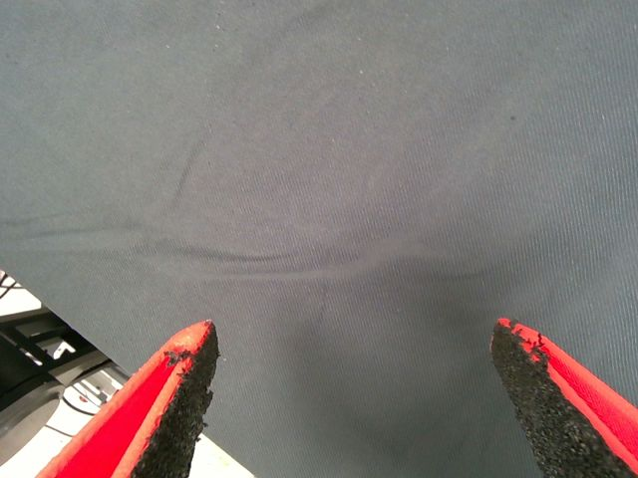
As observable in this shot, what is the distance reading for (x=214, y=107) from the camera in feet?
0.50

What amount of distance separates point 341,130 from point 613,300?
122mm

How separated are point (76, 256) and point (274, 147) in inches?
4.15

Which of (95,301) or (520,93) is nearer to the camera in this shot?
(520,93)

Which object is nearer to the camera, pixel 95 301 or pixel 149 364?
pixel 149 364

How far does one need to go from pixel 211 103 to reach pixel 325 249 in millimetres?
74

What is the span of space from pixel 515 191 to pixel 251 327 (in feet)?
0.39

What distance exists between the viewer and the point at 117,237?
0.17 metres

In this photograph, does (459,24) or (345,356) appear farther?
(345,356)

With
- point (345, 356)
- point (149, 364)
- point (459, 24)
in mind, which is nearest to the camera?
point (149, 364)

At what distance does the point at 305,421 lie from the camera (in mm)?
172

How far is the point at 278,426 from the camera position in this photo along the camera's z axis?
0.573 feet

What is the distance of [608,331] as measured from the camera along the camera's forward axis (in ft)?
0.48

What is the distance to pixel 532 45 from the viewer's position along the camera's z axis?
5.23 inches

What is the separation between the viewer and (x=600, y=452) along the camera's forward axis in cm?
6.3

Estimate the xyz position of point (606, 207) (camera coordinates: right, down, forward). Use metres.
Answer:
(0.104, -0.014, 0.139)

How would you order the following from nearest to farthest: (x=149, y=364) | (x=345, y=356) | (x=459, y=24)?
(x=149, y=364), (x=459, y=24), (x=345, y=356)

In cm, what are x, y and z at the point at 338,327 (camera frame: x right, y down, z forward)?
(0.7, 3.4, 16.2)

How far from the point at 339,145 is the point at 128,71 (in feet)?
0.30

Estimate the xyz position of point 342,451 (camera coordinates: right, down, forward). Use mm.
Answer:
(9, 93, 172)

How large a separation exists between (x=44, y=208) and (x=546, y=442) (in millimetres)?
204

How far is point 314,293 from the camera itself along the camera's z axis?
0.526 ft

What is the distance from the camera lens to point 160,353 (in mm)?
78
